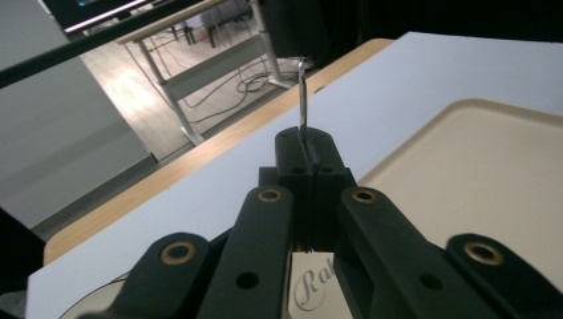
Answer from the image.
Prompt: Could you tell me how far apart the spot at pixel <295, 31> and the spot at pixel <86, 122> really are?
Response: My estimate is 142.4 cm.

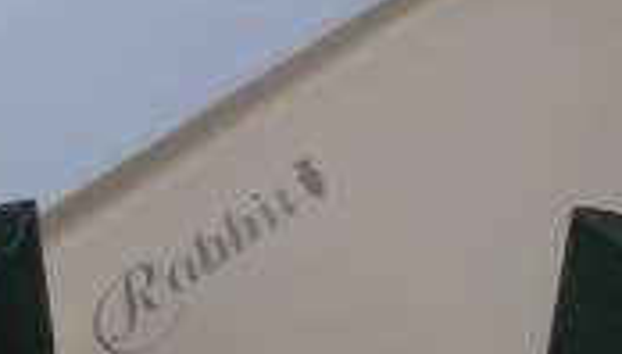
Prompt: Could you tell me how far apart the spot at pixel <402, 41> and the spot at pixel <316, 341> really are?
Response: My estimate is 15.2 cm.

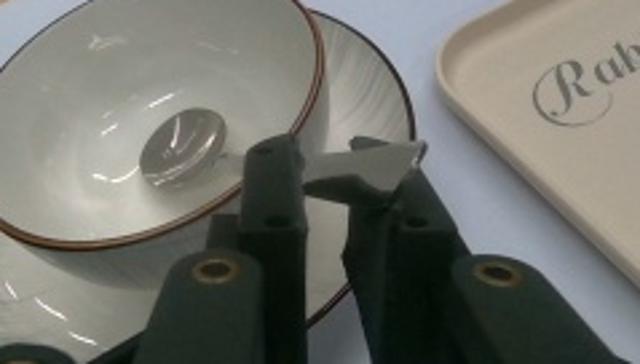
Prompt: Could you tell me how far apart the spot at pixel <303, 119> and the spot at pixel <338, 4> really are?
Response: My estimate is 16.0 cm.

